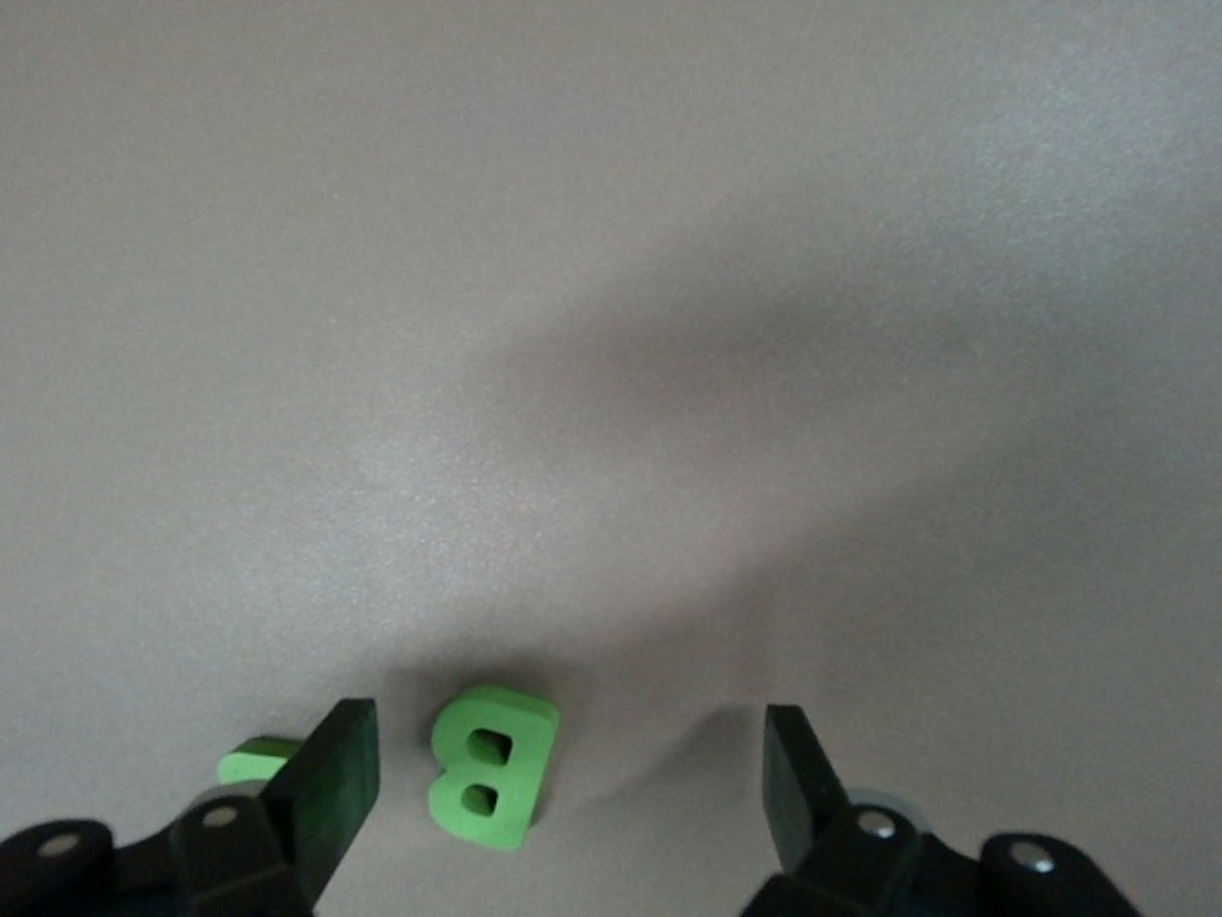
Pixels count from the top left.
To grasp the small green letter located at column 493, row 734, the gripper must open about 2.3 centimeters.
